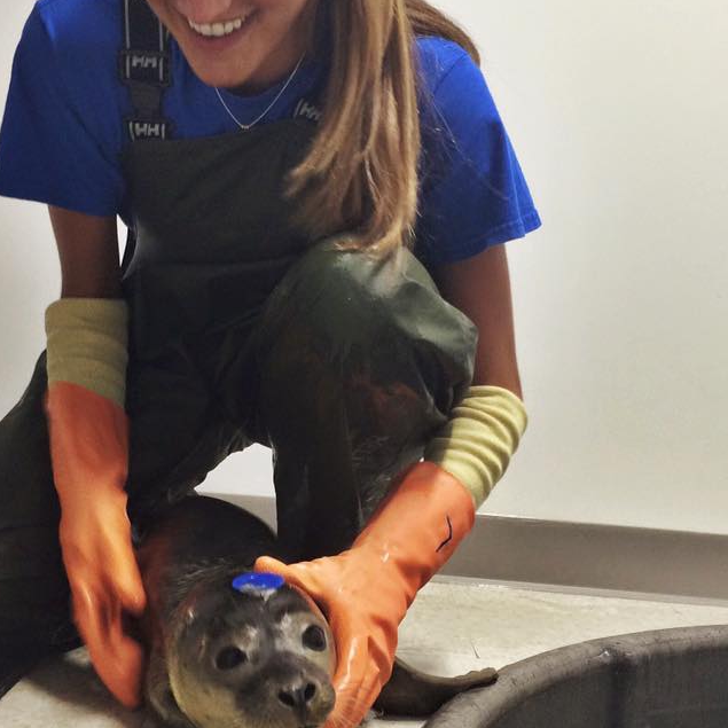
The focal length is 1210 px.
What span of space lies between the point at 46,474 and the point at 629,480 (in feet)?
3.47

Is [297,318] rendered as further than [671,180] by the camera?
No

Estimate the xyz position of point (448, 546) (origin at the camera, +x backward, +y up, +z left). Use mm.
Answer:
(-1288, -191, -89)

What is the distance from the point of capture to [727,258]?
201 centimetres

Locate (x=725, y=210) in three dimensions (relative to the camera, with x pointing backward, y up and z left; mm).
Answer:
(-1993, 252, -590)

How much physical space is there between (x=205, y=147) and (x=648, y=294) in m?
0.97

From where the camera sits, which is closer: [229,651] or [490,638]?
[229,651]

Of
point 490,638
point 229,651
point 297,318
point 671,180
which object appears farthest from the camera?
point 671,180

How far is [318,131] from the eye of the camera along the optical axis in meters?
1.28

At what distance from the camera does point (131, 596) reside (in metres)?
1.20

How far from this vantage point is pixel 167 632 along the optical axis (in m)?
1.14

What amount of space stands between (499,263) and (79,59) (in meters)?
0.52

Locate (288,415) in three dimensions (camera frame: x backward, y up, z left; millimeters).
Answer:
(-1299, -55, 81)

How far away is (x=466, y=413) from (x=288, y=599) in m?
0.36

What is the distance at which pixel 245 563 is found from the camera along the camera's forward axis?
1277 millimetres

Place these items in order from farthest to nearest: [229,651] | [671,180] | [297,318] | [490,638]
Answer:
1. [671,180]
2. [490,638]
3. [297,318]
4. [229,651]

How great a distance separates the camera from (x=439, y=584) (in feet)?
6.25

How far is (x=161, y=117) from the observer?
132 cm

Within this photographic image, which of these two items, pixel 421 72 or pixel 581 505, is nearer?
pixel 421 72

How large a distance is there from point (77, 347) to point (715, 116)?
1.15 meters

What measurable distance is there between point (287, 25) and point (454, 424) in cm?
46

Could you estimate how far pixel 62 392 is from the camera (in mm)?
1336

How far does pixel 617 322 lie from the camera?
2024 mm
